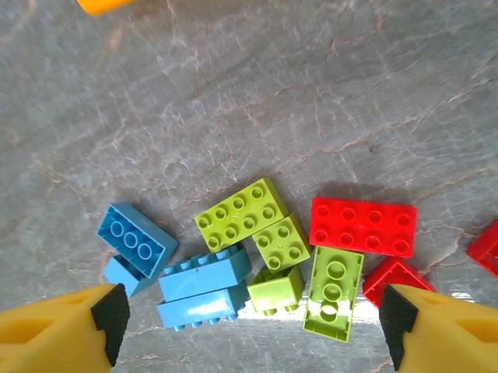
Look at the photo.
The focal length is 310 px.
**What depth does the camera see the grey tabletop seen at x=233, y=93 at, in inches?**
9.3 inches

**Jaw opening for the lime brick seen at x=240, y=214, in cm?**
3.2 centimetres

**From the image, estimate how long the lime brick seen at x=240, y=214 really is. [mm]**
66 millimetres

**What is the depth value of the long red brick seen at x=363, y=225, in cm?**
19.3 centimetres

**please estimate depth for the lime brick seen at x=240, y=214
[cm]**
22.0 centimetres

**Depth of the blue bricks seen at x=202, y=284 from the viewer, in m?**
0.220 metres

